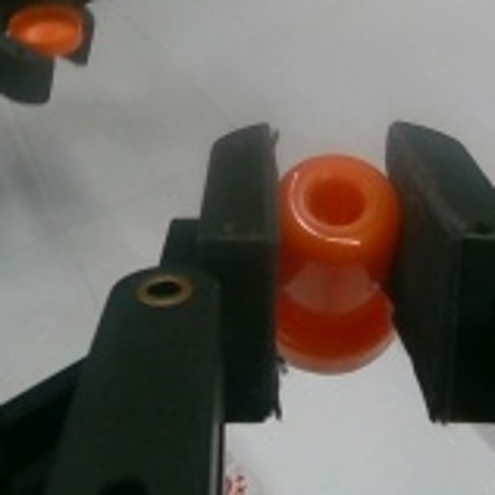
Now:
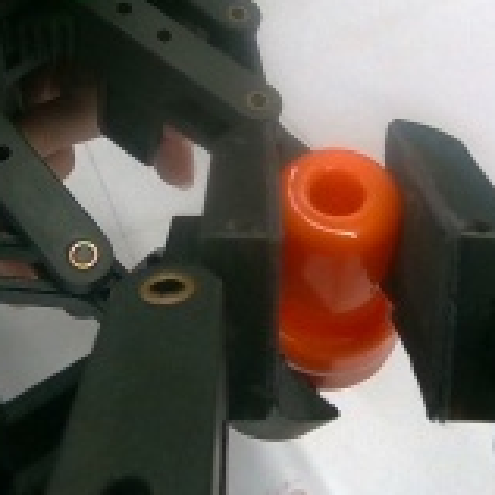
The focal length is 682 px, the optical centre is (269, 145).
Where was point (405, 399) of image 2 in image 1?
hidden
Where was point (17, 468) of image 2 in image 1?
on the gripper
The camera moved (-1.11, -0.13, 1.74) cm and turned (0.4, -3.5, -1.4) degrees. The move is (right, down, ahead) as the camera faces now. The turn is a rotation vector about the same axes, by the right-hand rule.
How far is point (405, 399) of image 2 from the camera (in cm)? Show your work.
In image 1: hidden, so can't triangulate
Depth by eye ≈ 19.6 cm
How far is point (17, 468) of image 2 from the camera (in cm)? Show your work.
In image 1: it moves with the camera, so can't triangulate
Depth by eye ≈ 6.0 cm
